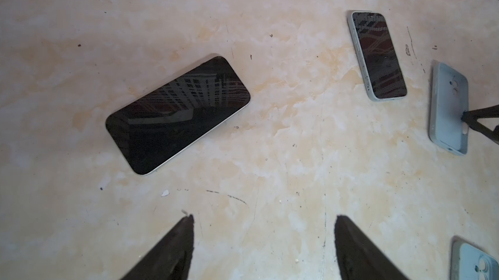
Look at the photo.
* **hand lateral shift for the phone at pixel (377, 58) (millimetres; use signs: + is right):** +187
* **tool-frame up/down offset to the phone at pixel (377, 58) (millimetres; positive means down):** -24
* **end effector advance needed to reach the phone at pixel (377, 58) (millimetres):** 260
